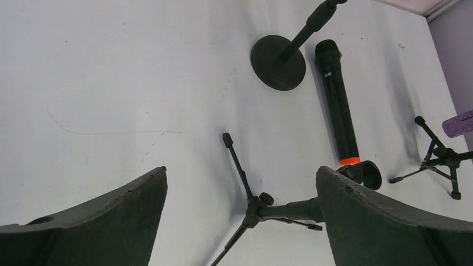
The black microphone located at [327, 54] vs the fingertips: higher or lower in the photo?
higher

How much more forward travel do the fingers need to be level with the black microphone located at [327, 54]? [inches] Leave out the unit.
13.8

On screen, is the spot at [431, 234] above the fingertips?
no

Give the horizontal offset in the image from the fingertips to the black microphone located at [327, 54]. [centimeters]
right 16.0

